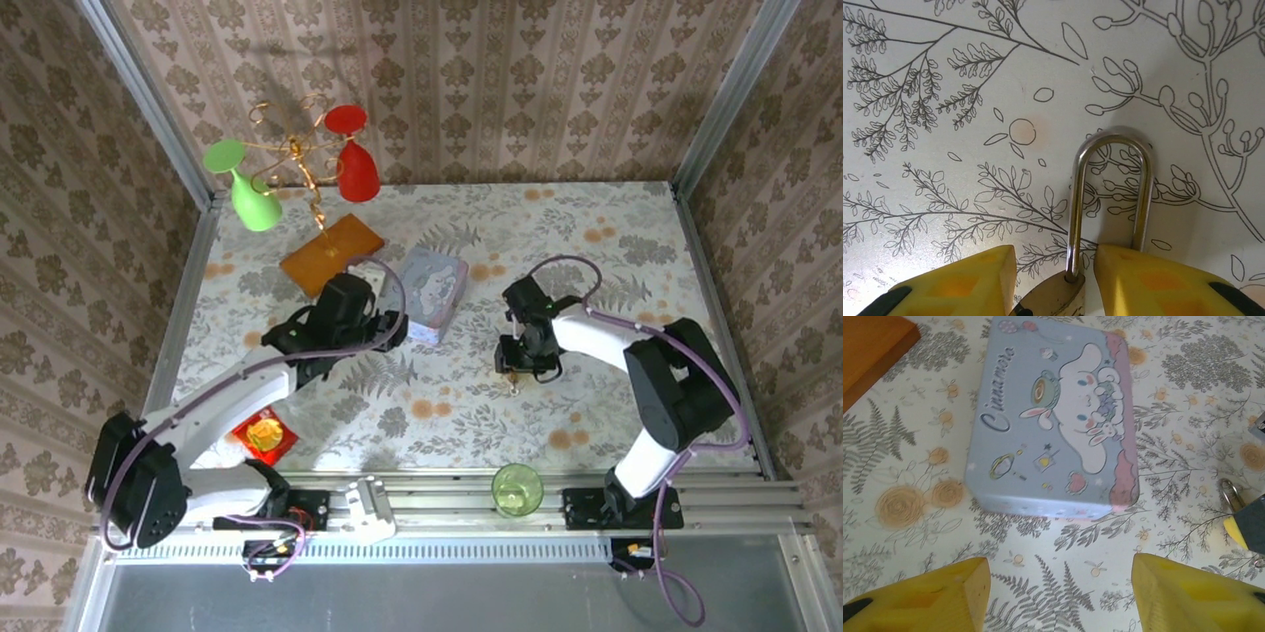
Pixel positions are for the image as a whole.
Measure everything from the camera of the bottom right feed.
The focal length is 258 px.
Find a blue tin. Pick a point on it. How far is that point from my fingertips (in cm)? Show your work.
Where the fingertips would meet: pixel (1061, 568), depth ≈ 9.4 cm
Blue tin: pixel (1054, 421), depth ≈ 20.2 cm
Ahead = object depth - fingertip depth = 20.2 - 9.4 = 10.8 cm
Right of the fingertips ≈ -0.3 cm
Down from the fingertips ≈ -7.6 cm
Straight-line distance = √(ahead² + right² + down²) = √(10.8² + (-0.3)² + (-7.6)²) = 13.2 cm
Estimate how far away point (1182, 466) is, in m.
0.30
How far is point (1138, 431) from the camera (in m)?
0.30
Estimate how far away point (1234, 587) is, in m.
0.07
